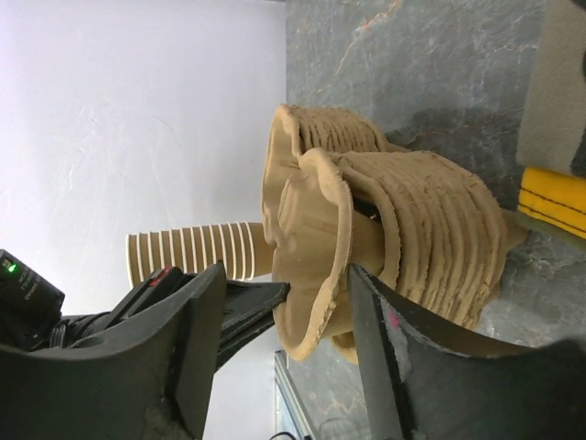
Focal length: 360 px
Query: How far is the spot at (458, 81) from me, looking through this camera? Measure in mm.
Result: 238 mm
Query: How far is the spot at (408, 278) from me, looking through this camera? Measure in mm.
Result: 166 mm
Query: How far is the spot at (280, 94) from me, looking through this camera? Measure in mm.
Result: 655 mm
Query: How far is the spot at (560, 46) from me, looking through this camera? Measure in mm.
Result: 133 mm
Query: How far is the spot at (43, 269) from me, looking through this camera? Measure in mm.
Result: 619 mm
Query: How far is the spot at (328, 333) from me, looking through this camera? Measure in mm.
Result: 180 mm
